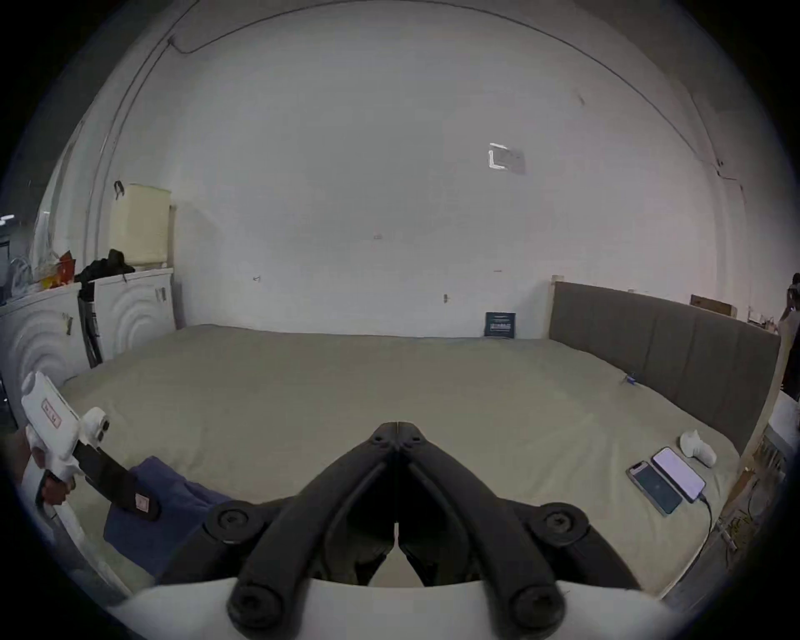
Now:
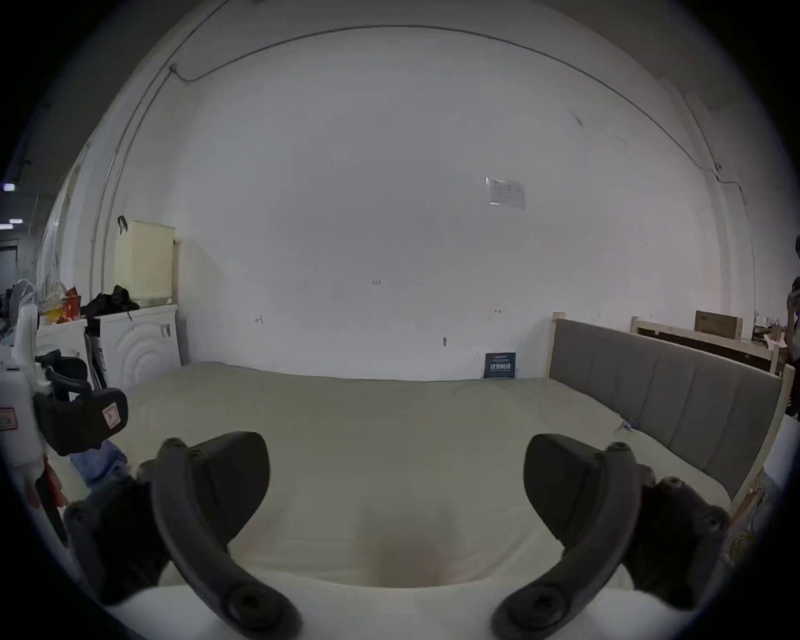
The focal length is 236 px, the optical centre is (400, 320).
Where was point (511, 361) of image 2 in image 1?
[511, 322]
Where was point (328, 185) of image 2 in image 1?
[330, 145]
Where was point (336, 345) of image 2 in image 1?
[336, 302]
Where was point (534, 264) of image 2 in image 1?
[534, 228]
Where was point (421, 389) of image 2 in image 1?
[422, 344]
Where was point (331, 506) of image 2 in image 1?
[336, 447]
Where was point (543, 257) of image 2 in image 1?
[543, 222]
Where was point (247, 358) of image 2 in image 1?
[244, 319]
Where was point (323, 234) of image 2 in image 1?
[325, 191]
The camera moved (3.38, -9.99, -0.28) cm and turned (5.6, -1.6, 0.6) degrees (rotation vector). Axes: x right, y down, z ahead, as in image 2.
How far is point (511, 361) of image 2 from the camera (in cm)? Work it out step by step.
Match in image 1: (511, 322)
Lens distortion: too large to triangulate
Depth by eye: about 114.8 cm
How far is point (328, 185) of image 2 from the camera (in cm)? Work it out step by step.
Match in image 1: (330, 145)
Lens distortion: too large to triangulate
Depth by eye: about 104.0 cm
